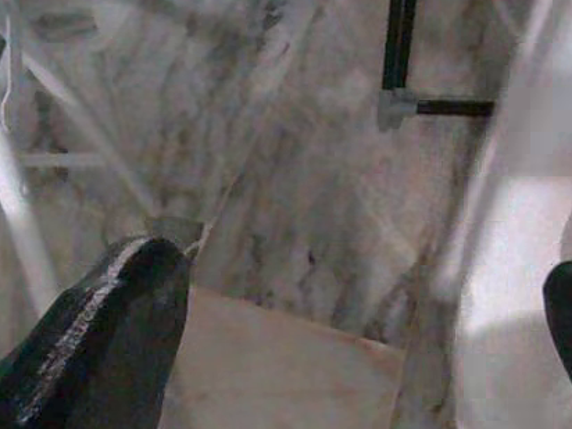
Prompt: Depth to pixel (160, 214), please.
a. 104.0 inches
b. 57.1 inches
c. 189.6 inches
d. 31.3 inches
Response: d. 31.3 inches

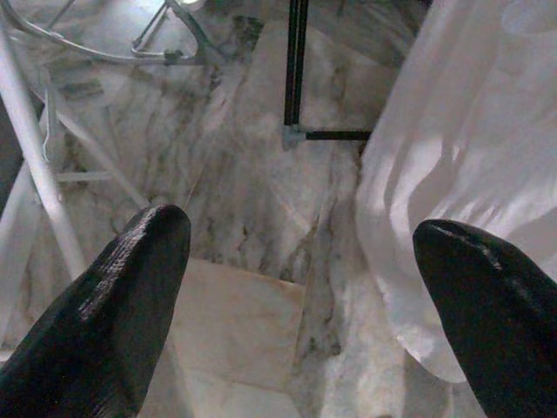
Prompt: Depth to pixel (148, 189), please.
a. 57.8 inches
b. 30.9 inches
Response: b. 30.9 inches

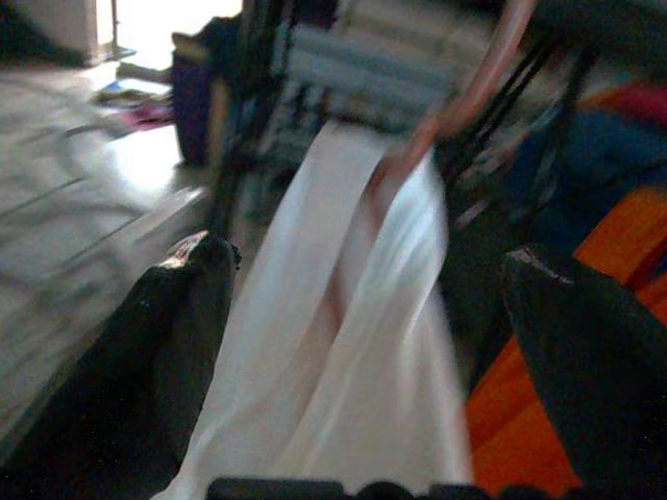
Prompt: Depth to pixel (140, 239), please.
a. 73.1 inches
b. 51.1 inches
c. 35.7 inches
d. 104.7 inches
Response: c. 35.7 inches

